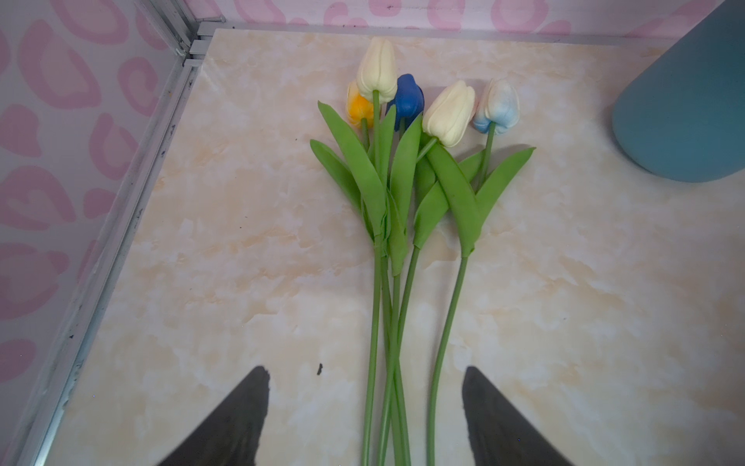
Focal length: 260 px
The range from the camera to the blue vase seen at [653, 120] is 0.198 meters.
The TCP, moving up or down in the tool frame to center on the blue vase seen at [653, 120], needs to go 0.070 meters up.
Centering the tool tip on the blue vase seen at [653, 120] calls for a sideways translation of 0.225 meters to the right.
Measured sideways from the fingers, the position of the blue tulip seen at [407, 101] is 0.040 meters to the right.
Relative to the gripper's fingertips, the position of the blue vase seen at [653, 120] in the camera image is higher.
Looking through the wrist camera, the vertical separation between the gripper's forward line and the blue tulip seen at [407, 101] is 0.082 meters up.
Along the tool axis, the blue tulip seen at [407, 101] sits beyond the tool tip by 0.178 meters.
